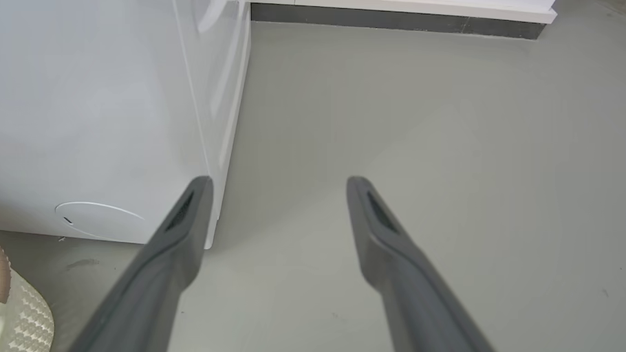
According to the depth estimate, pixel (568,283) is 19.6 inches from the camera.
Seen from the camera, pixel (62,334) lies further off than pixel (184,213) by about 11.0 inches.
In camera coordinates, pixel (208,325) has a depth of 16.0 inches.
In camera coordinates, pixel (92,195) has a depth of 12.3 inches.
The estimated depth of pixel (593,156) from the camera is 25.3 inches.
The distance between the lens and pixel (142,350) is 2.3 inches.
